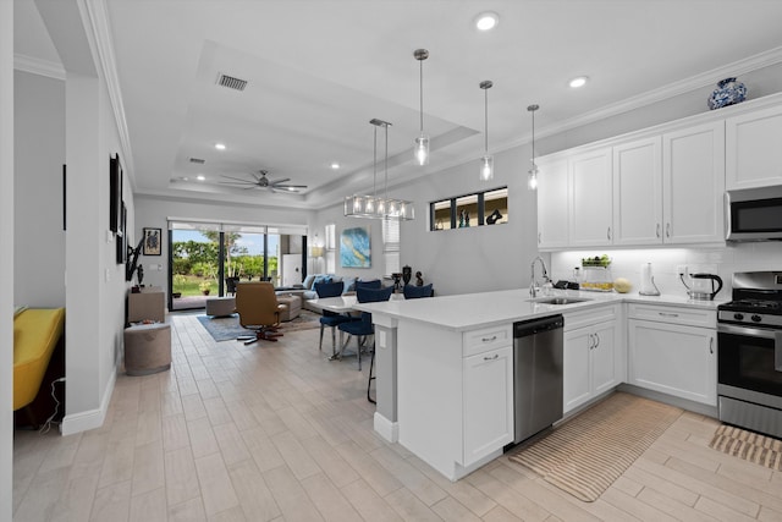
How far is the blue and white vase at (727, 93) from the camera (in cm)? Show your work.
Edges: (707, 100), (747, 89)
Actual span ≈ 34.0 cm
Span in the image = √((747 - 707)² + (100 - 89)²) = 41 px
Focal length ≈ 360 px
Depth = focal length · actual span / span in the image = 360 · 34.0 / 41 = 298.5 cm
